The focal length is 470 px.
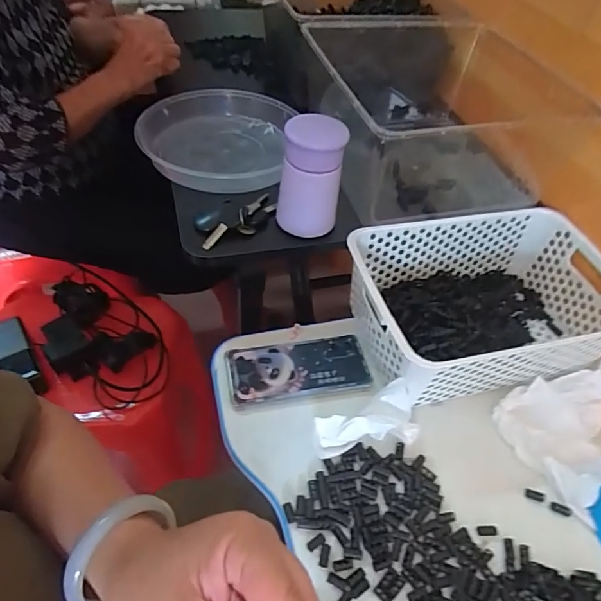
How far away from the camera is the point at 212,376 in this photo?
0.572m

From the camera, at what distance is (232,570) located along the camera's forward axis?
21.7cm

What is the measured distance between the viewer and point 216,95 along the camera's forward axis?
2.554ft

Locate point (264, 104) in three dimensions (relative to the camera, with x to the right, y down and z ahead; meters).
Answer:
(-0.059, -0.323, 0.777)

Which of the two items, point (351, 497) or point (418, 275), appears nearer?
point (351, 497)

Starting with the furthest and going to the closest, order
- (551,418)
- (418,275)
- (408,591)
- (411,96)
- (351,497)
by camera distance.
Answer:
(411,96) → (418,275) → (551,418) → (351,497) → (408,591)

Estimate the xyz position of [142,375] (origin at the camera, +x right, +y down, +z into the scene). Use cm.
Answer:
(-25.9, 12.4, 77.4)

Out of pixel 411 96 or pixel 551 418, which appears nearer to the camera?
pixel 551 418

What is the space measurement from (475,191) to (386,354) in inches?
16.39

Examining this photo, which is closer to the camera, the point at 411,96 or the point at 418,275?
the point at 418,275

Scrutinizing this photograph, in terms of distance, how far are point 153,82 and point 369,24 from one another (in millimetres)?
365

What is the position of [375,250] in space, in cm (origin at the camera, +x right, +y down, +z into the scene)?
(9.7, -6.4, 60.8)

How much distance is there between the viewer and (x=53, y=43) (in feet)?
2.753

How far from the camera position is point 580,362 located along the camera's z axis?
56.8cm

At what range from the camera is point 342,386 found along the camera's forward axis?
1.796 ft

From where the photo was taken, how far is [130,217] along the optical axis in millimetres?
921

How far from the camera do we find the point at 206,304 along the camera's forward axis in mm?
1394

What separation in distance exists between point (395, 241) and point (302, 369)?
203 millimetres

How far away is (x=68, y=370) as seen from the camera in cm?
77.1

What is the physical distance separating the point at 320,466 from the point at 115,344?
448 mm

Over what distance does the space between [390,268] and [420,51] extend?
404 millimetres

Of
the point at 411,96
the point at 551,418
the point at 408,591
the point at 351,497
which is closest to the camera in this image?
the point at 408,591

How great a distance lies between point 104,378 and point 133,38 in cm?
55.5
